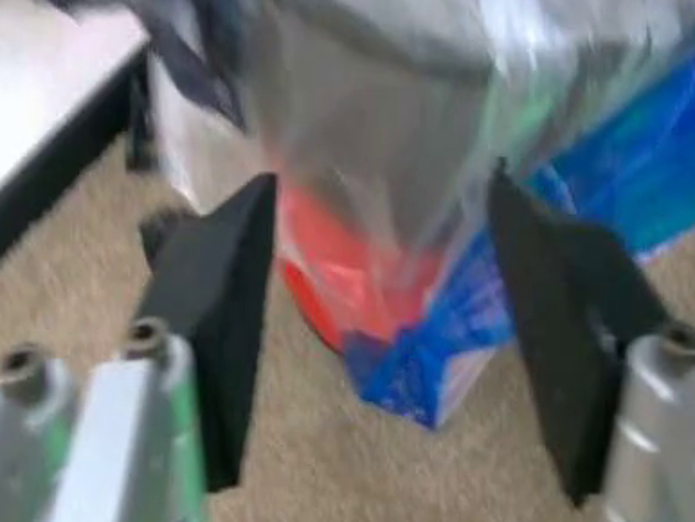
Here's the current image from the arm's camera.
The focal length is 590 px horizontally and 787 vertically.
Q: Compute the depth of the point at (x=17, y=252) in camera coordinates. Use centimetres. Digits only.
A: 55.7
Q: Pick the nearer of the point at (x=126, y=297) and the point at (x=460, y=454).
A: point at (x=460, y=454)
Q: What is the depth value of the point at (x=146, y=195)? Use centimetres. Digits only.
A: 56.8
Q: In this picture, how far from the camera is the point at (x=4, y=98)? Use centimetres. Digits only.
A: 49.5
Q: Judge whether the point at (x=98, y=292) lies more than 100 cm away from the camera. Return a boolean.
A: False
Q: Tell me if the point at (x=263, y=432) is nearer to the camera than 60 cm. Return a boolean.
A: True
